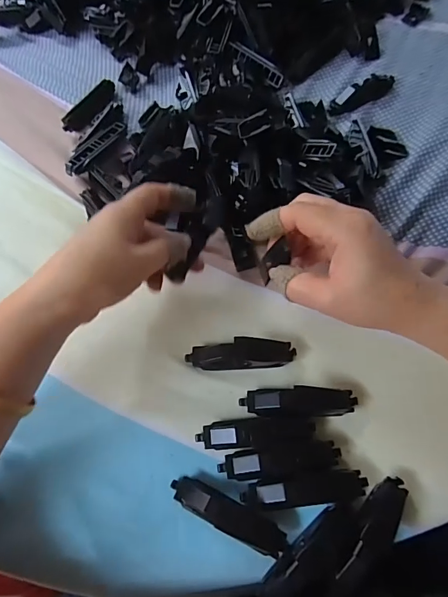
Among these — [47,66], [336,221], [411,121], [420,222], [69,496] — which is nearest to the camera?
[336,221]

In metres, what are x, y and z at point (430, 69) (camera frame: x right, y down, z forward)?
(0.229, -0.254, 0.454)

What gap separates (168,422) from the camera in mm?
298

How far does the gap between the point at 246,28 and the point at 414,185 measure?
0.246m

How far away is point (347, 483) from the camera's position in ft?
0.891

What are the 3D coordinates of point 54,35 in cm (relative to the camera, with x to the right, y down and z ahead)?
(-21.3, -32.9, 51.3)

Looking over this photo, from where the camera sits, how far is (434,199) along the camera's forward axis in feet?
1.210

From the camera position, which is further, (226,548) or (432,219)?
(432,219)

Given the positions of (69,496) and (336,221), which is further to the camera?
(69,496)

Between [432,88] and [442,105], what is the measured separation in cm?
2.9

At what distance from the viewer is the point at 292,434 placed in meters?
0.278

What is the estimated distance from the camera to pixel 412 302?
0.247m

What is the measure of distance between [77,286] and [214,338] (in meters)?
0.120

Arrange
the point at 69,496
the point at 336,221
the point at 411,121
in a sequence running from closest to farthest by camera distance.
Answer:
the point at 336,221
the point at 69,496
the point at 411,121

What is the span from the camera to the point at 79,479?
28.3 cm

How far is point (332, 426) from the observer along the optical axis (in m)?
0.293

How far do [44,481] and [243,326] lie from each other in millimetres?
179

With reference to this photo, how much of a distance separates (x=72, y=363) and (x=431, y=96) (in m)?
0.442

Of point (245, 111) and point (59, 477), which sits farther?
point (245, 111)

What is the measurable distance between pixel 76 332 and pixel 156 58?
1.087 ft

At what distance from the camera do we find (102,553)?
10.38 inches

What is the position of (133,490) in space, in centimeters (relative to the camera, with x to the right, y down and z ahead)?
(-6.2, 13.2, 28.1)

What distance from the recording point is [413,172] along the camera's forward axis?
1.256ft
